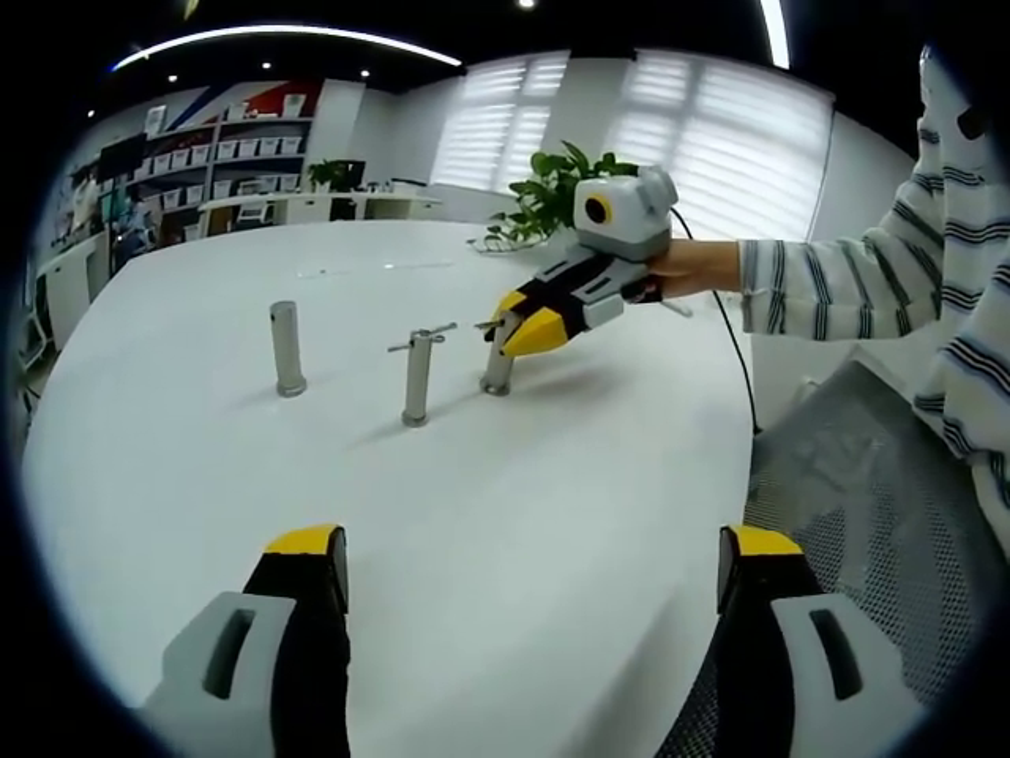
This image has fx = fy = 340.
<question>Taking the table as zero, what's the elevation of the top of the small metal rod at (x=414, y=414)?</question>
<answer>2.5 inches.</answer>
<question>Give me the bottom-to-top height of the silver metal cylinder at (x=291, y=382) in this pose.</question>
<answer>2.6 inches.</answer>
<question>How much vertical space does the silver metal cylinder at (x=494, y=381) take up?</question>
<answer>2.4 inches.</answer>
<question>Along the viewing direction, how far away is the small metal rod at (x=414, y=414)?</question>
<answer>8.3 inches.</answer>
